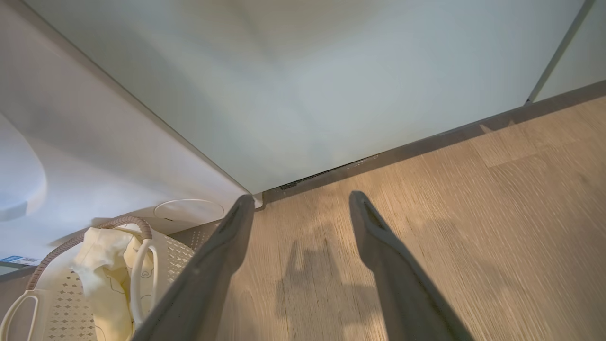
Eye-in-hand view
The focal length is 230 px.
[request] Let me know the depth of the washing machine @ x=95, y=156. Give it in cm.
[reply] Somewhere near 24.4 cm.
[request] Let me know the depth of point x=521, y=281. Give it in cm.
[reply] Somewhere near 27.4 cm.
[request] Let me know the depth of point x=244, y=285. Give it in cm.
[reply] Somewhere near 39.6 cm.
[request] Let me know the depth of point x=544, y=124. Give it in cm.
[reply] Somewhere near 35.9 cm.
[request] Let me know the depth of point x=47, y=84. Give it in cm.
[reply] Somewhere near 16.9 cm.
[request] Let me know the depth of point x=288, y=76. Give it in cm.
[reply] Somewhere near 20.5 cm.
